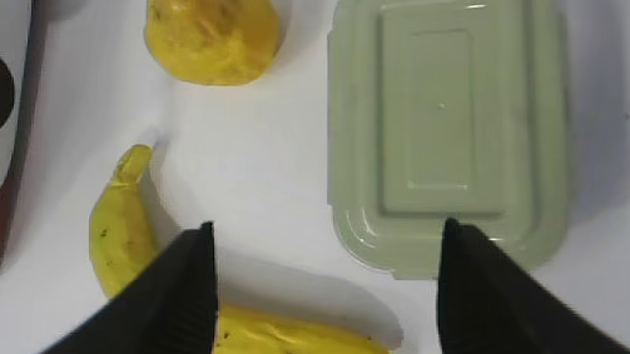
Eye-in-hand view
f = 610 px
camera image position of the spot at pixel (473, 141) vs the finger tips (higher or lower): higher
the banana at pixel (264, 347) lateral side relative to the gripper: left
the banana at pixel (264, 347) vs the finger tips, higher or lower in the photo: lower
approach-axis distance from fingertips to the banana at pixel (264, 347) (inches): 5.7
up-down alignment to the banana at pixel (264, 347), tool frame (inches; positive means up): -6.2
